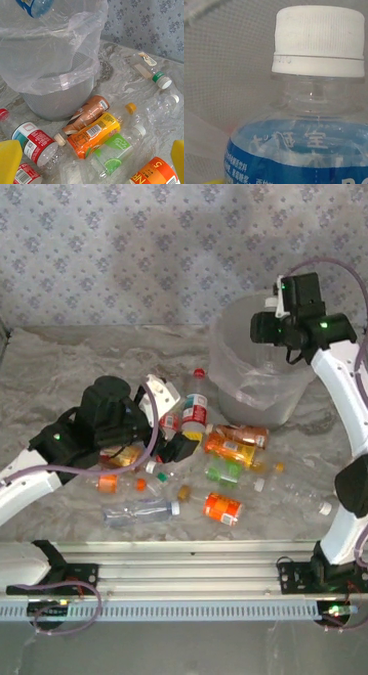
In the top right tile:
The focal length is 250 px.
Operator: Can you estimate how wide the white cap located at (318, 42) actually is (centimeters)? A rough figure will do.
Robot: 3
